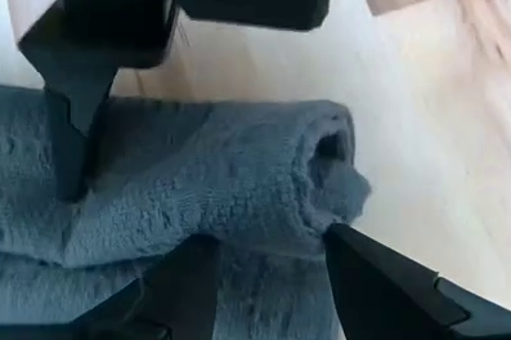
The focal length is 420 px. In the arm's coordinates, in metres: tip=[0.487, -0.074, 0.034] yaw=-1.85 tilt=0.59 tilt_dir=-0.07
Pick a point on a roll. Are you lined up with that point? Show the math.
Roll: pixel (243, 177)
Where the gripper would land: (279, 246)
Error right in the picture ~ -0.009 m
Error up in the picture ~ 0.018 m
Picture right, in the arm's axes = (cos(yaw), sin(yaw)) = (cos(-1.85), sin(-1.85)) = (-0.276, -0.961)
Picture up, in the arm's axes = (-sin(yaw), cos(yaw)) = (0.961, -0.276)
Move = error right * picture right + error up * picture up = -0.009 * (-0.276, -0.961) + 0.018 * (0.961, -0.276) = (0.020, 0.004) m
Goal = tip + move = (0.487, -0.074) + (0.020, 0.004) = (0.507, -0.070) m
Length of the move = sqrt(0.020**2 + 0.004**2) = 0.02040 m
Lined up (within 0.02 m)? 0.02040 >= 0.02, so no
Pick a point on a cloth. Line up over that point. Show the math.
Cloth: pixel (103, 201)
Where the gripper would land: (279, 246)
Error right in the picture ~ -0.058 m
Error up in the picture ~ 0.016 m
Picture right, in the arm's axes = (cos(yaw), sin(yaw)) = (cos(-1.85), sin(-1.85)) = (-0.276, -0.961)
Picture up, in the arm's axes = (-sin(yaw), cos(yaw)) = (0.961, -0.276)
Move = error right * picture right + error up * picture up = -0.058 * (-0.276, -0.961) + 0.016 * (0.961, -0.276) = (0.031, 0.051) m
Goal = tip + move = (0.487, -0.074) + (0.031, 0.051) = (0.518, -0.023) m
Length of the move = sqrt(0.031**2 + 0.051**2) = 0.060 m
Lined up already (within 0.02 m)? 0.060 >= 0.02, so no
